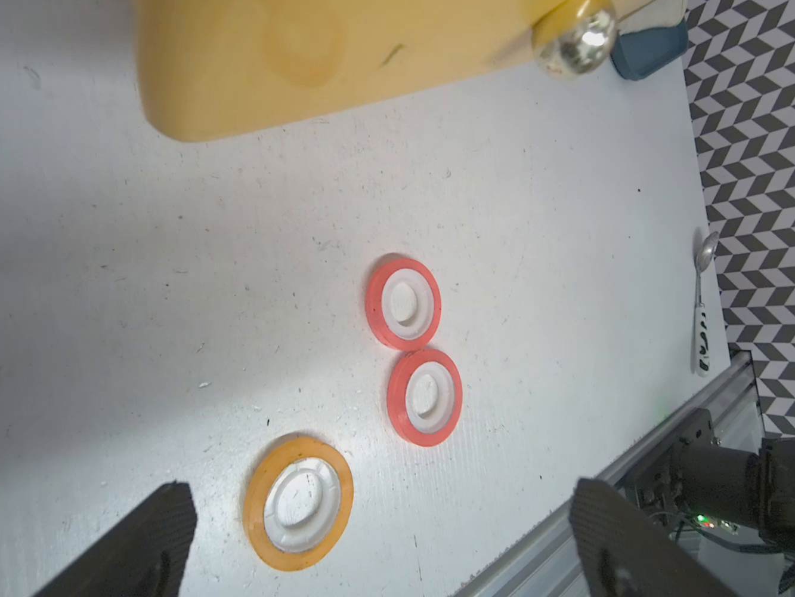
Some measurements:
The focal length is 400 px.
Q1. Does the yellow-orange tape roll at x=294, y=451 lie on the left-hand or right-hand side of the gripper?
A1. left

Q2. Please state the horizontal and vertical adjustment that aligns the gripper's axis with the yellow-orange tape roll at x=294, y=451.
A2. left: 2.8 centimetres; down: 8.4 centimetres

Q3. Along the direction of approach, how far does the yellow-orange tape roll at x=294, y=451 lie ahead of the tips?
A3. approx. 7.5 centimetres

